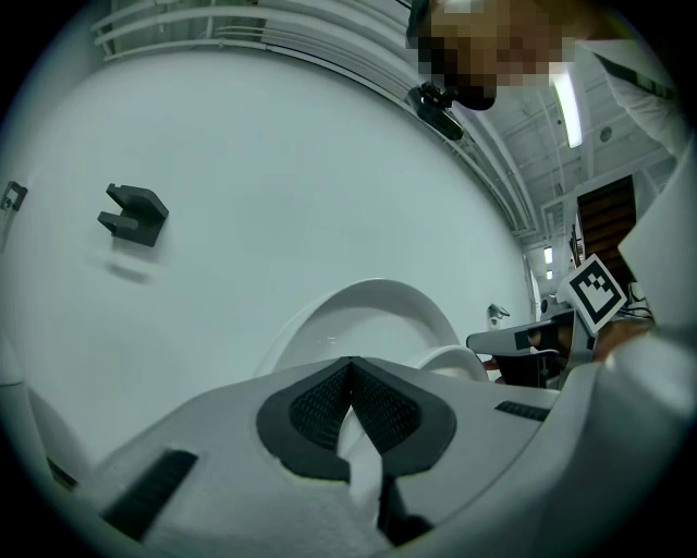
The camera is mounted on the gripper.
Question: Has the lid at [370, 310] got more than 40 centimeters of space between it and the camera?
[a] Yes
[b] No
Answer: b

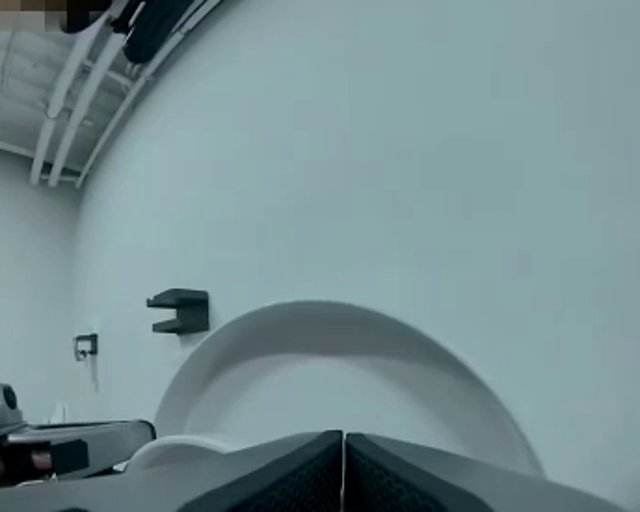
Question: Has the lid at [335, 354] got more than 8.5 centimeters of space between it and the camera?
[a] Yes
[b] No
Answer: a

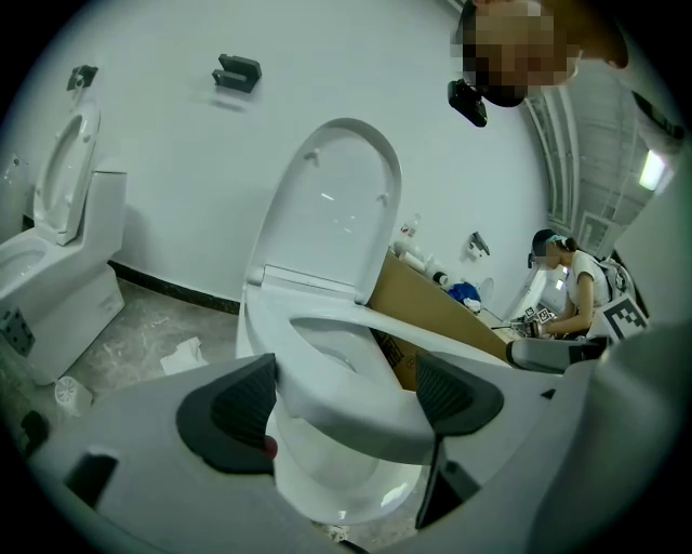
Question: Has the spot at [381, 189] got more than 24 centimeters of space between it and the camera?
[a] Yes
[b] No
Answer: a

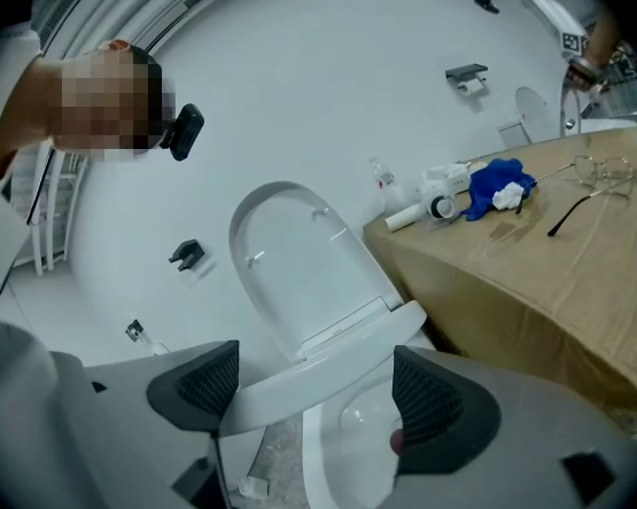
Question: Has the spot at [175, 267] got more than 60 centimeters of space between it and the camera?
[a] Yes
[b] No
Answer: a

